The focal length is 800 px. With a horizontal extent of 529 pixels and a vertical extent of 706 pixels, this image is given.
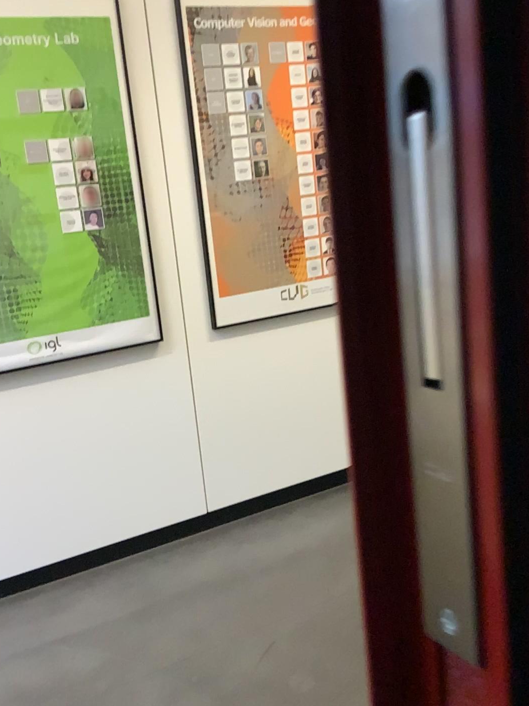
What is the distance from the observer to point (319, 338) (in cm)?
352

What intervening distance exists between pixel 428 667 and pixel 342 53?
0.78ft

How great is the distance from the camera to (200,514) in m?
3.34

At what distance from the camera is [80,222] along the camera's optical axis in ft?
9.40

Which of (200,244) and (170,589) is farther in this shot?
(200,244)

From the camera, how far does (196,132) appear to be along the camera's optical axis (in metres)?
3.05

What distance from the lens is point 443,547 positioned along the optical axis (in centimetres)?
31

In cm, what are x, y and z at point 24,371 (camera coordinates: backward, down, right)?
(-286, 7, -87)

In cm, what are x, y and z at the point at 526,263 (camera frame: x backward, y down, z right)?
(-26, -3, 9)

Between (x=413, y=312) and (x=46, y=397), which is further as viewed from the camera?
(x=46, y=397)

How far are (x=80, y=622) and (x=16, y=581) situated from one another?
0.41m

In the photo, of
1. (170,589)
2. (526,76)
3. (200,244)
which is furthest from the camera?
(200,244)

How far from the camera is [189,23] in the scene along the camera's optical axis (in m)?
2.97

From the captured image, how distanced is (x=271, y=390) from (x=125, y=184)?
108 cm

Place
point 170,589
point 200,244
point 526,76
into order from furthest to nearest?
point 200,244 > point 170,589 > point 526,76

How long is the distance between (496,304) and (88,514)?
117 inches

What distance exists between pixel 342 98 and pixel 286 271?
3.10 meters

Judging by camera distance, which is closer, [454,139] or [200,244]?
[454,139]

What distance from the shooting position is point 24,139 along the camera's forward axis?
2.72 meters

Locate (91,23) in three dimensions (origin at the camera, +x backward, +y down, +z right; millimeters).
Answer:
(-2790, -1173, -615)

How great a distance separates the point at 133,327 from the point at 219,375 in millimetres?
452

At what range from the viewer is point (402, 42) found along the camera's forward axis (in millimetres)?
278

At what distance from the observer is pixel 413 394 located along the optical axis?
0.29 metres
